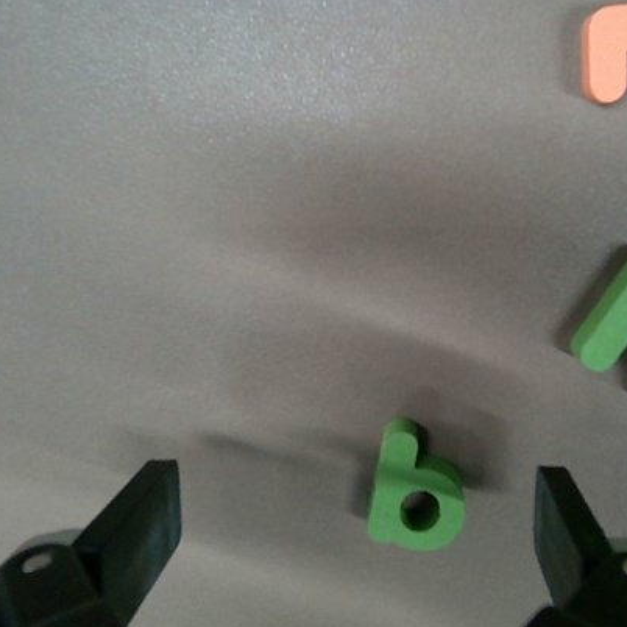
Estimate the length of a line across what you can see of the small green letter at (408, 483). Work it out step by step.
True size ≈ 2.3 cm
Edges: (374, 477), (462, 494)
Size in pixels = √((462 - 374)² + (494 - 477)²) = 90 px
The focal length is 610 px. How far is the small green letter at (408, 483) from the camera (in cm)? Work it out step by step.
Depth = focal length · true size / size in pixels = 610 · 2.3 / 90 = 15.6 cm
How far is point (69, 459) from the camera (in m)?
0.163
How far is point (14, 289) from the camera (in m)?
0.154
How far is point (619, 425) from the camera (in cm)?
15.6
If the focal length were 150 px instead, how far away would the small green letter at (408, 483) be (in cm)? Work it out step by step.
Depth = focal length · true size / size in pixels = 150 · 2.3 / 90 = 3.8 cm
